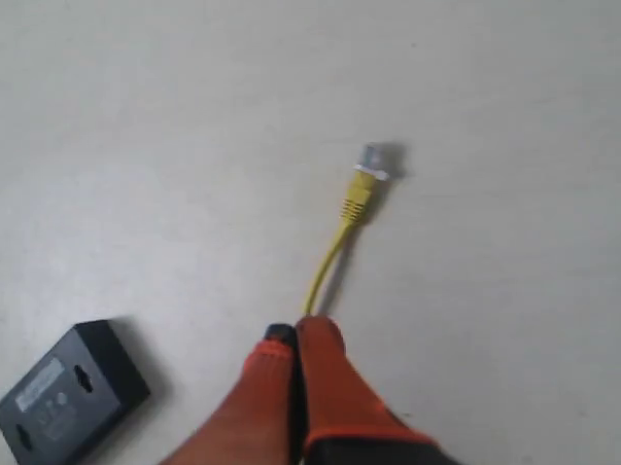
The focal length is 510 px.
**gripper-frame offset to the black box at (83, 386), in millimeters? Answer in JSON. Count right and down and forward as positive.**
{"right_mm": -113, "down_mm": 105, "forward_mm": 130}

